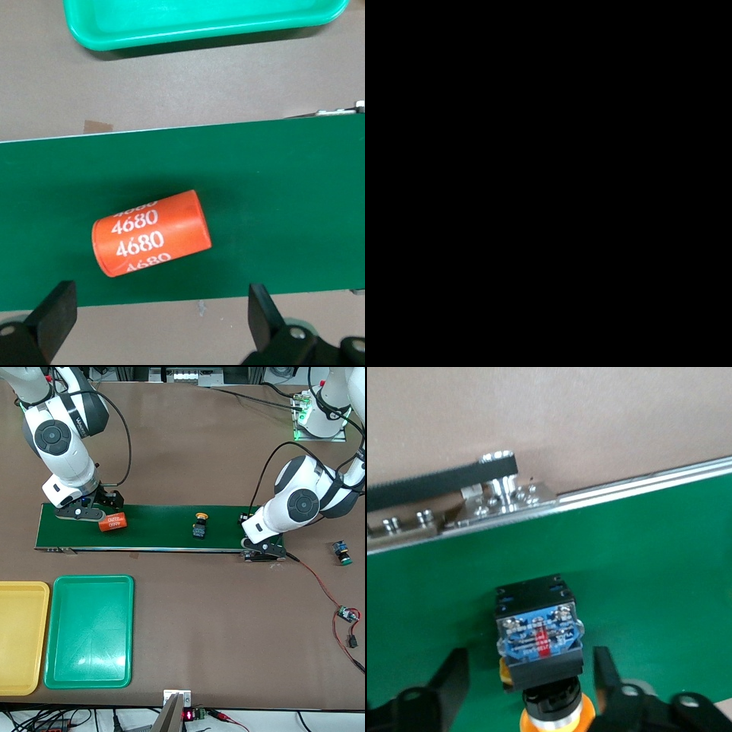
The gripper-frame move from the fingertips to the yellow button at (537,628) is 0.5 centimetres to the right, 2.9 centimetres up and 3.1 centimetres back.
